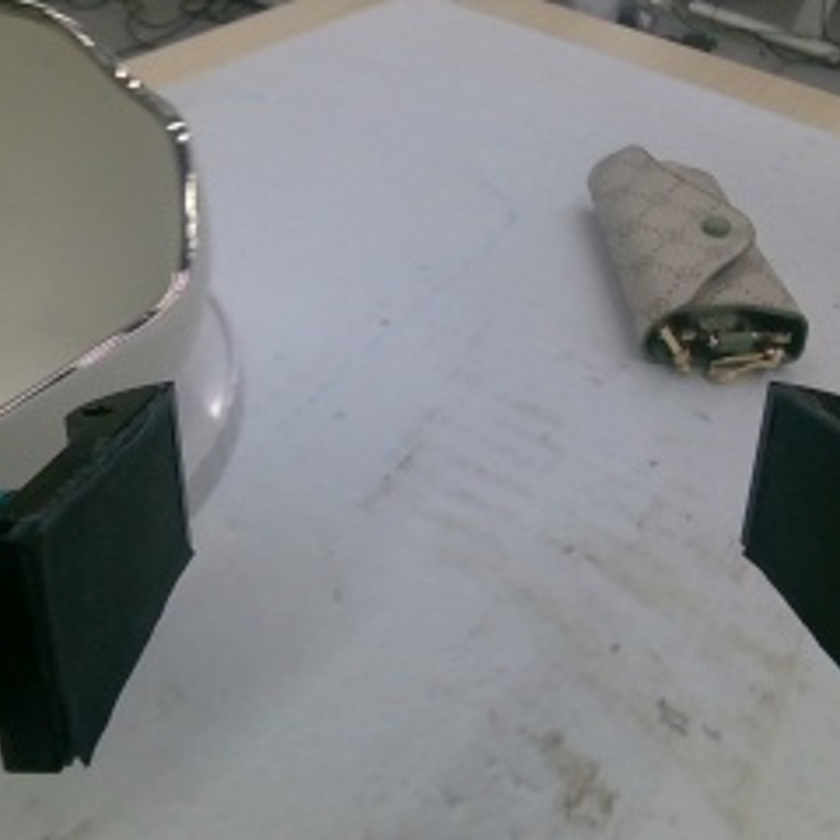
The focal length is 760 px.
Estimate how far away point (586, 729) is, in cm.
18.2
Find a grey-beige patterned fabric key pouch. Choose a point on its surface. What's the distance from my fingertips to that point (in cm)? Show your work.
Where the fingertips would meet: pixel (464, 470), depth ~ 11.4 cm
Grey-beige patterned fabric key pouch: pixel (715, 313), depth ~ 26.9 cm
Forward = object depth - fingertip depth = 26.9 - 11.4 = 15.5 cm
Right of the fingertips ~ 10.3 cm
Down from the fingertips ~ -4.6 cm
Total distance = sqrt(forward**2 + right**2 + down**2) = sqrt(15.5**2 + 10.3**2 + (-4.6)**2) = 19.2 cm
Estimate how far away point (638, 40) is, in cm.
52.2
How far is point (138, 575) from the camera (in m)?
0.09
